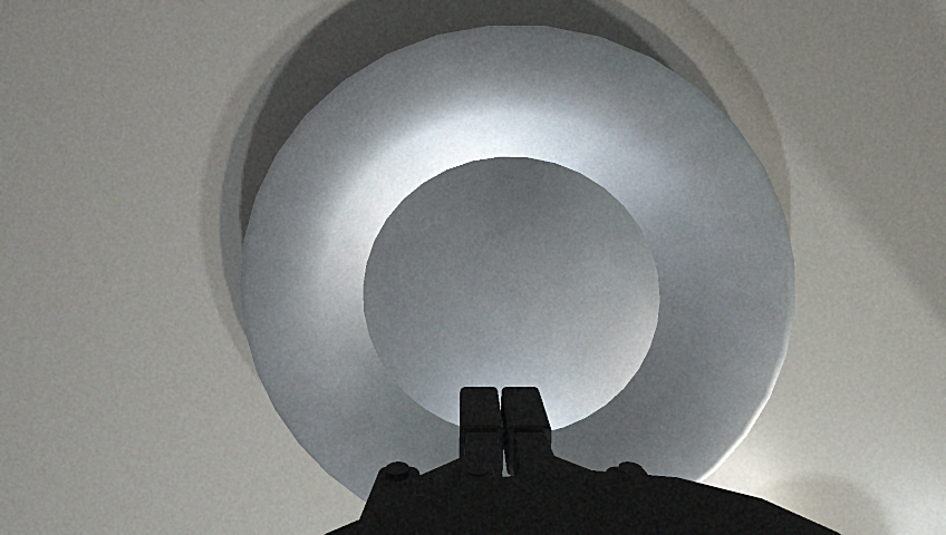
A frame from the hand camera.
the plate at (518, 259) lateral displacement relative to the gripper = Right: 1.4 cm.
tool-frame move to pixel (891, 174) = Right: 16.3 cm, up: 5.7 cm, forward: 9.2 cm.
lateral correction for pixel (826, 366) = Right.
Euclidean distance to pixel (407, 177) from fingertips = 12.3 cm.
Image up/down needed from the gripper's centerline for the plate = Up.
